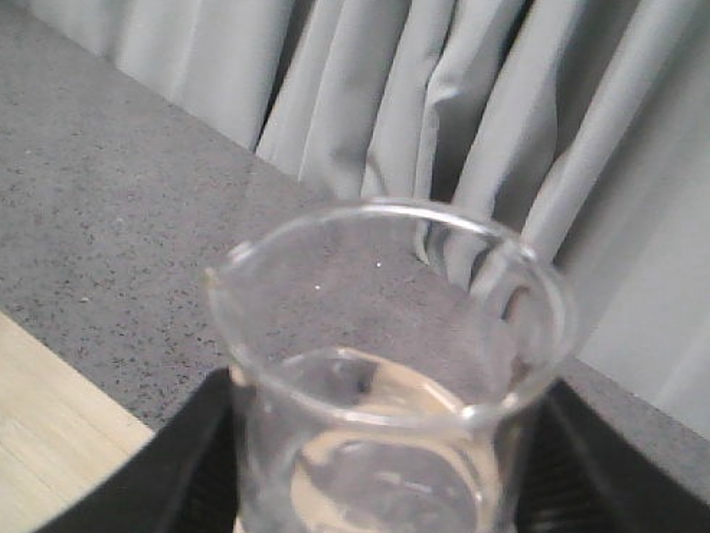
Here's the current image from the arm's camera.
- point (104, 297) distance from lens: 40.1 cm.
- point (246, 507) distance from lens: 10.7 cm.
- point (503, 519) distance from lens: 10.8 cm.
